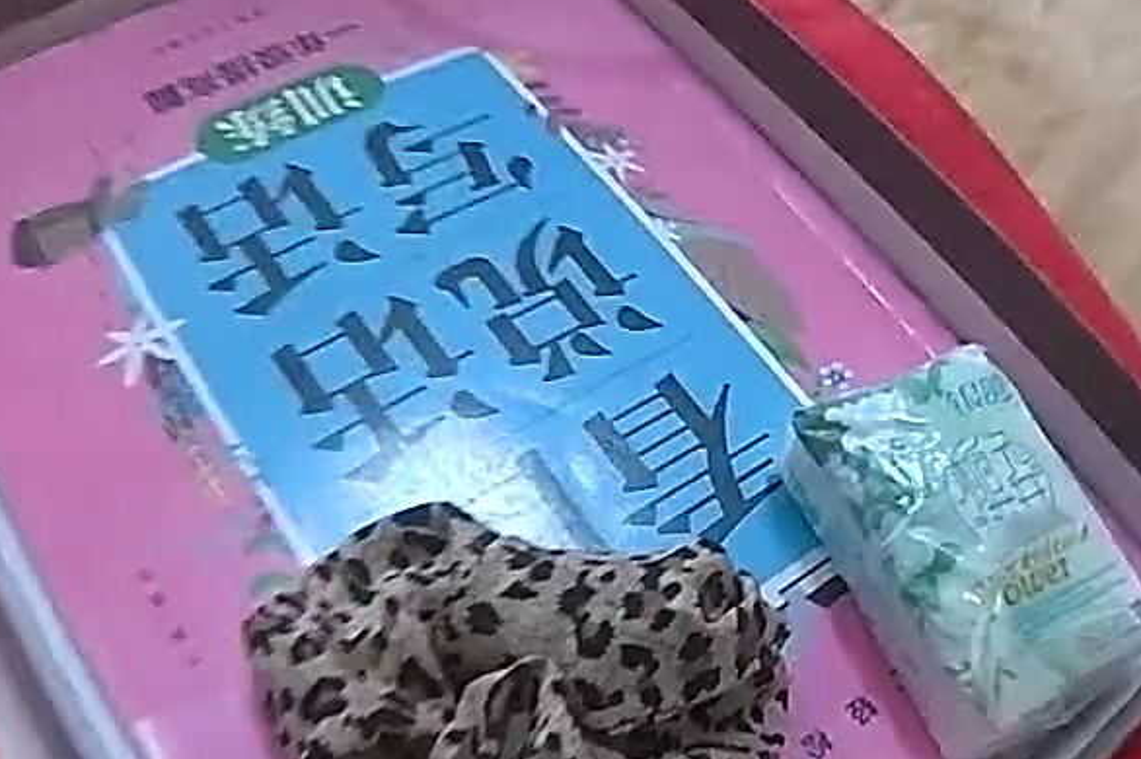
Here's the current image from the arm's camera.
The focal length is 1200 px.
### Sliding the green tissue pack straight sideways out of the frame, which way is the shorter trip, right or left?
right

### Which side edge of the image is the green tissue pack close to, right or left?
right

